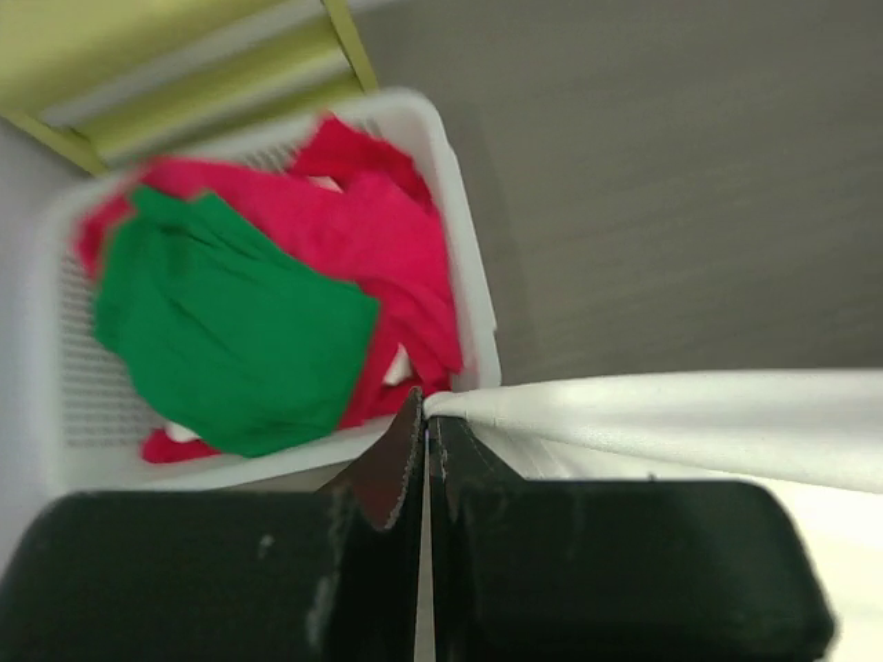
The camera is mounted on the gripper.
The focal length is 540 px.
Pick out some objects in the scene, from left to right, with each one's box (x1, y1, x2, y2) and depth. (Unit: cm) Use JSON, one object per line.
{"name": "white plastic laundry basket", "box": [25, 91, 501, 494], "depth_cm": 42.7}
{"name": "red cloth", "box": [76, 117, 462, 428], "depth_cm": 41.0}
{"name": "green cloth", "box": [95, 186, 379, 457], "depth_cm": 40.3}
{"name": "red cloth", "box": [141, 429, 221, 463], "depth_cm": 45.1}

